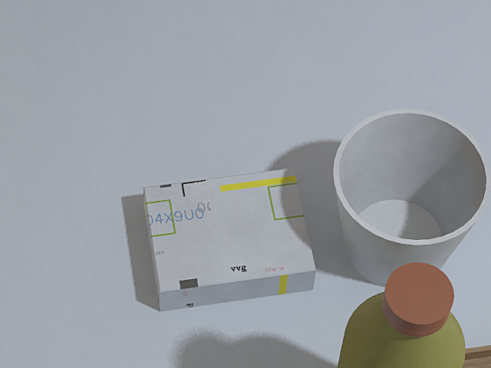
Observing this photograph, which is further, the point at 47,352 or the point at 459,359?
the point at 47,352

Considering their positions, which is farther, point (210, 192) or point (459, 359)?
point (210, 192)

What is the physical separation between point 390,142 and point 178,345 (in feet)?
0.54

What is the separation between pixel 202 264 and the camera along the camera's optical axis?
2.664 ft

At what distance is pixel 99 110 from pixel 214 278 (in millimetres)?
147

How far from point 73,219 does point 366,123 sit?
18.2 cm

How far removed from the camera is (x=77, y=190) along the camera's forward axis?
2.833 ft

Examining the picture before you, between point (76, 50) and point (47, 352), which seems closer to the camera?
point (47, 352)

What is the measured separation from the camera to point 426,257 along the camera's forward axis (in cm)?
78.5

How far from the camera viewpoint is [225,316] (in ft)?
2.71

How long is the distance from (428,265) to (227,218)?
204mm

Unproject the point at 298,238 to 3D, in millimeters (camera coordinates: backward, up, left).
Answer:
(-822, -31, -29)

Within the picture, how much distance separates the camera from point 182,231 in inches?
32.36

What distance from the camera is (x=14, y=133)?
0.88 metres

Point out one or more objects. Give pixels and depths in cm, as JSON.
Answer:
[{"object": "box", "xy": [228, 239], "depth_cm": 82.0}]

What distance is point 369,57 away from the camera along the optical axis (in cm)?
91.8

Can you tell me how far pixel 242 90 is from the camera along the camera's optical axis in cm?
90.3

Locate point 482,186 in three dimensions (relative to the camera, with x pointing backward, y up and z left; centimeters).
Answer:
(-78.9, -0.1, -12.7)
